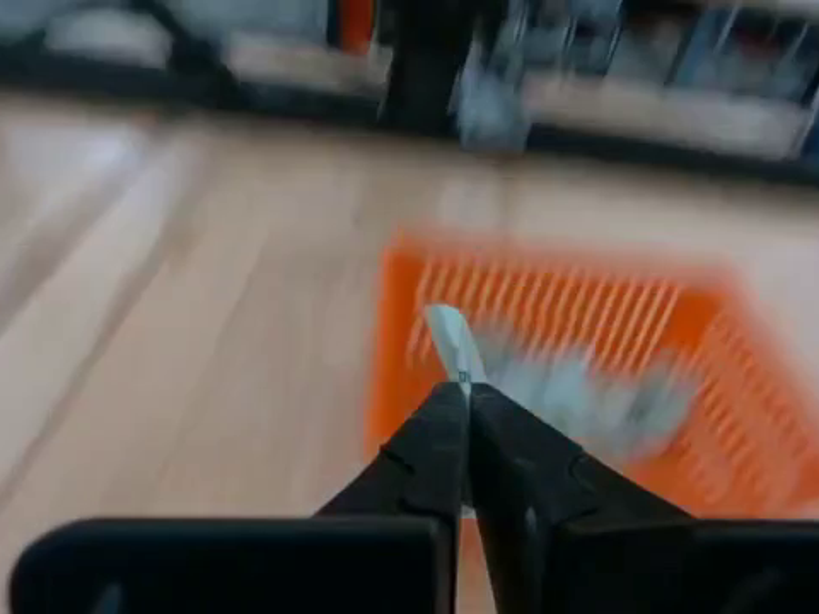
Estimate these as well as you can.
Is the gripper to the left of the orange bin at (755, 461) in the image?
yes
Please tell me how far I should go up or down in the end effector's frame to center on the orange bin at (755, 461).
down: 6.9 cm
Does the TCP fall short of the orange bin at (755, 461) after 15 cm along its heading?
no
